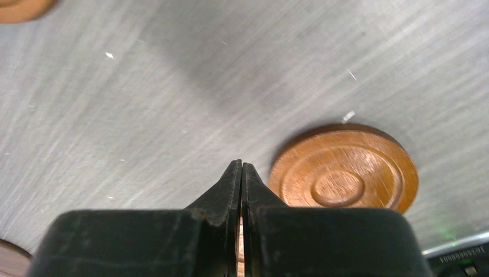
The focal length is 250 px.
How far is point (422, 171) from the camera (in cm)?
18.4
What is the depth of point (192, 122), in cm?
18.8
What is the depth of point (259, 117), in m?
0.179
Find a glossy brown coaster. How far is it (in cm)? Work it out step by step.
Pixel: (343, 167)
Edges: (275, 162), (416, 170)
Span in the image = √((416 - 275)² + (170 - 162)²) = 141 px
Real span ≈ 9.8 cm
Depth = focal length × real span / span in the image = 250 × 9.8 / 141 = 17.4 cm
